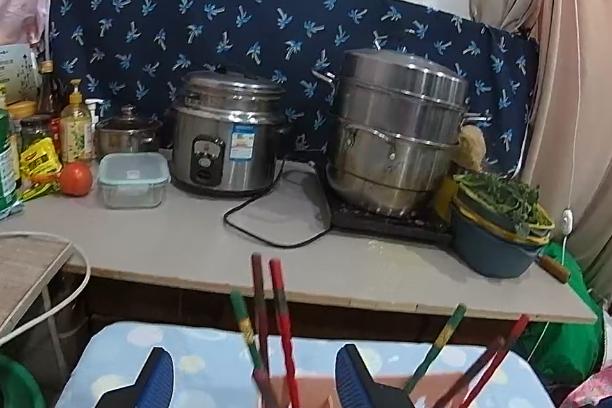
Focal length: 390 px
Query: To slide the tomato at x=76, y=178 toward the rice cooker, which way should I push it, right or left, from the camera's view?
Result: right
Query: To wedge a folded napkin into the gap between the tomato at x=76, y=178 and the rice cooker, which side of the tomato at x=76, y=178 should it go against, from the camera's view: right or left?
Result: right
